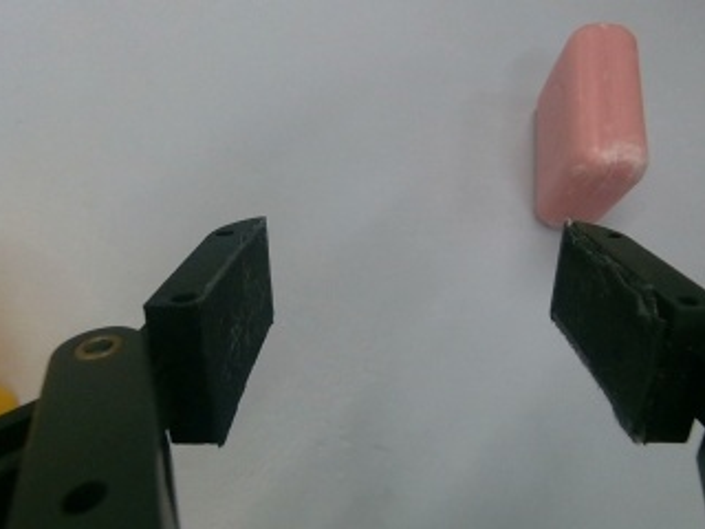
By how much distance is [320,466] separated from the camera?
0.184 m

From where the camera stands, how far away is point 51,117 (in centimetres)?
24.8

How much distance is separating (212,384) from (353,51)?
0.750 ft

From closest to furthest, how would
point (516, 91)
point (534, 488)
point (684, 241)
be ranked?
point (534, 488) < point (684, 241) < point (516, 91)

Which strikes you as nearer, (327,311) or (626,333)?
(626,333)

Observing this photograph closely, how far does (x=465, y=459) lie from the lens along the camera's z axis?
183 millimetres

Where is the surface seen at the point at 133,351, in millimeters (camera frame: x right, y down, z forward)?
(-33, 13, 74)

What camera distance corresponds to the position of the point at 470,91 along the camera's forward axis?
0.250m

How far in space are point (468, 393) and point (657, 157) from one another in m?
0.158

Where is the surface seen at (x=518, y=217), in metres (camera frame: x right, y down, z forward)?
(0.079, -0.023, 0.223)

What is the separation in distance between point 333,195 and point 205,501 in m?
0.138

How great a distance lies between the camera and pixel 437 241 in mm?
219

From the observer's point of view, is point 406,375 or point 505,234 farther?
point 505,234

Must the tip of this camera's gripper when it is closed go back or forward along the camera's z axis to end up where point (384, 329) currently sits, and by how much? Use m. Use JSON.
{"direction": "forward", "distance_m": 0.097}

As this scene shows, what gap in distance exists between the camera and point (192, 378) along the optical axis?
0.079 metres

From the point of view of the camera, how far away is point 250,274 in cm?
9.9

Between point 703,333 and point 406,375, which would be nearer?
point 703,333

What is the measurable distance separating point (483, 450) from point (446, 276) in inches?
2.91

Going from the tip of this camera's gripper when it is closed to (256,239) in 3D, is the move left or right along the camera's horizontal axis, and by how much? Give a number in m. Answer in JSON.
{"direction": "left", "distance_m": 0.032}

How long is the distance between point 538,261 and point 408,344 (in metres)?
0.072

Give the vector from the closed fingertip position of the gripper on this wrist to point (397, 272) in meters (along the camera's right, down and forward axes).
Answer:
(0.009, 0.008, 0.106)

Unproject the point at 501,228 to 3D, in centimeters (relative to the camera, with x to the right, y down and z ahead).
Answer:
(7.0, -1.7, 22.1)

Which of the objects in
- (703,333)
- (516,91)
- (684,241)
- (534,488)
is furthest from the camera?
(516,91)

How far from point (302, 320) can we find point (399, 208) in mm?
69

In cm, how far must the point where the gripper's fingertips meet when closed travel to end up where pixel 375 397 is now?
10.4

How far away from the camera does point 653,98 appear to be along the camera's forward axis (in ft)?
0.811

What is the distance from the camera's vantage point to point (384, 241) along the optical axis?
0.220 metres
